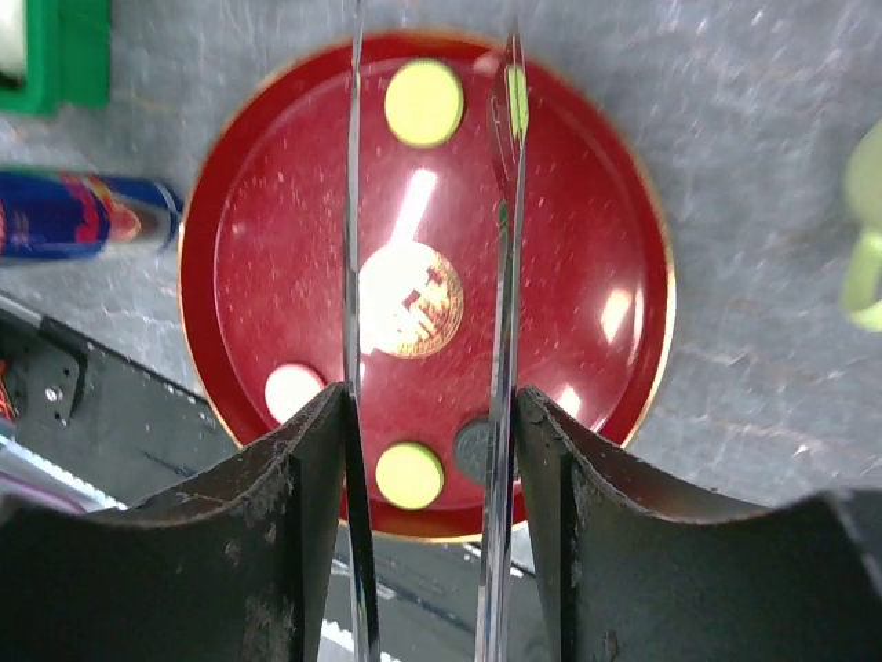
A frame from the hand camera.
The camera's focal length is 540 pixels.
Input: Whether the pale green mug located at (x=862, y=185) is to the gripper's right.
Output: yes
Input: Along the approach axis, how far is the pale green mug located at (x=862, y=185) ahead of the jaws? Round it.
Output: ~5 in
